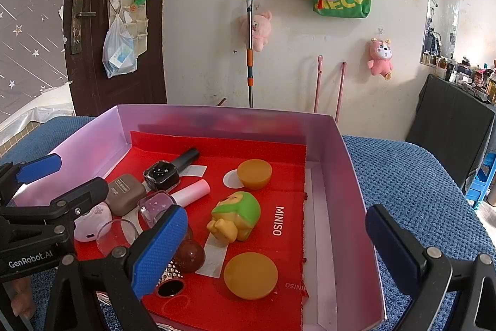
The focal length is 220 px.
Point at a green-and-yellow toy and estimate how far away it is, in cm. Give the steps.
Pixel: (236, 214)
Edges: (216, 205), (253, 228)
Apparent size = sqrt((253 - 216)^2 + (228 - 205)^2) = 44 px
True size ≈ 3.4 cm
Distance from the camera = focal length * true size / apparent size = 220 * 3.4 / 44 = 17.0 cm
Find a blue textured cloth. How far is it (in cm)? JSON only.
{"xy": [399, 175], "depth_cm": 26.2}
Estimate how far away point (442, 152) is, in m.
0.978
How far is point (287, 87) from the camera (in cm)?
131.1
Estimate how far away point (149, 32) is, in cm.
104.7
